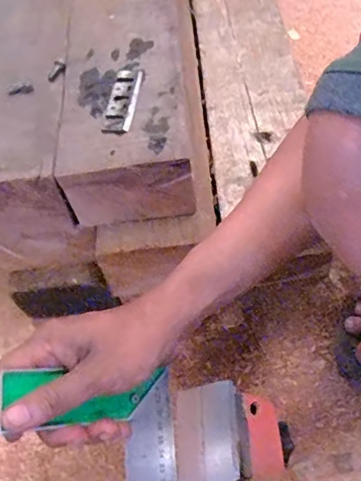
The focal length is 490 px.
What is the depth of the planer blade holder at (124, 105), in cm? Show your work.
Endpoints: (134, 68), (114, 134)
Physical size: about 6.2 cm
Size in the image = sqrt((134 - 114)^2 + (134 - 68)^2) = 69 px
Distance from the camera = focal length * physical size / size in the image = 490 * 6.2 / 69 = 44.0 cm
